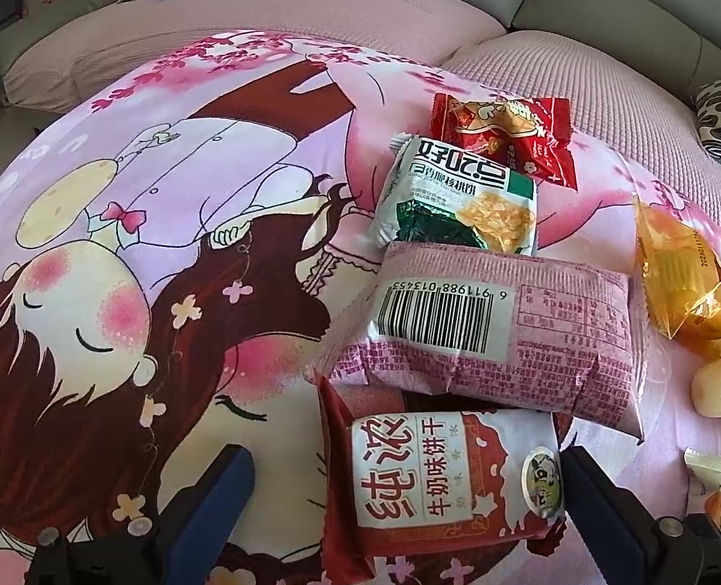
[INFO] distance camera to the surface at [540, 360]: 0.088 metres
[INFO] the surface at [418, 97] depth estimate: 0.228 metres
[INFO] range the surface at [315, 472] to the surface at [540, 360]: 0.075 metres
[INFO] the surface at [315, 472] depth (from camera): 0.105 metres
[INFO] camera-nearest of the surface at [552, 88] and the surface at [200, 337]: the surface at [200, 337]
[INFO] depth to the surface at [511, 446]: 0.089 metres
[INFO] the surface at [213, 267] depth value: 0.139 metres
